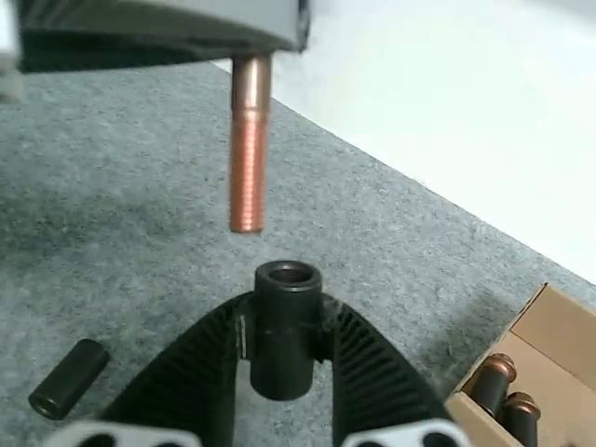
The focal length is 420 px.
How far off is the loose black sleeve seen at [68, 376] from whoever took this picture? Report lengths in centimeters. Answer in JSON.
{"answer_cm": 19.2}

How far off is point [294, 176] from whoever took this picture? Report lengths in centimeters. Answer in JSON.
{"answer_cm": 41.9}

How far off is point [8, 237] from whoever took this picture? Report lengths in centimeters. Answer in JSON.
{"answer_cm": 26.0}

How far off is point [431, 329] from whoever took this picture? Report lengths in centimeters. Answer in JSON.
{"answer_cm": 30.0}

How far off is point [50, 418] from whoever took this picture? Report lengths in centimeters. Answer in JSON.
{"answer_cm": 18.6}

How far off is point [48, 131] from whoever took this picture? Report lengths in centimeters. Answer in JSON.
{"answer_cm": 36.3}

